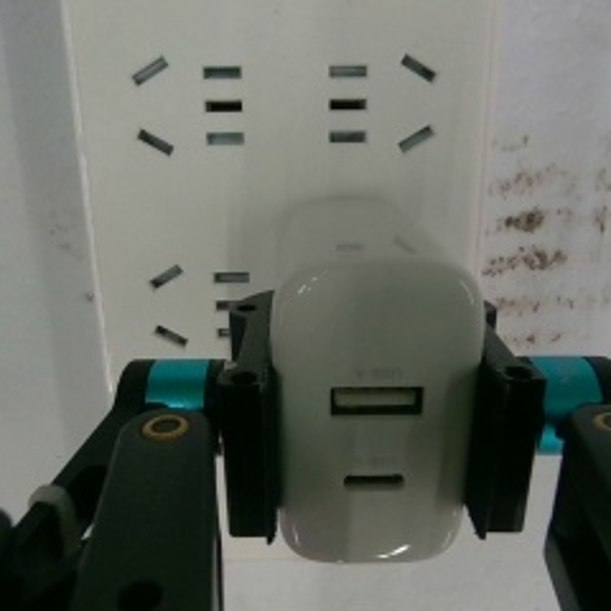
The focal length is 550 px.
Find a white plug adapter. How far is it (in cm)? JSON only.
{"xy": [378, 316], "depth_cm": 8.0}
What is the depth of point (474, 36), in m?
0.109
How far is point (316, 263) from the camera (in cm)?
7.9
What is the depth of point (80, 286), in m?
0.149
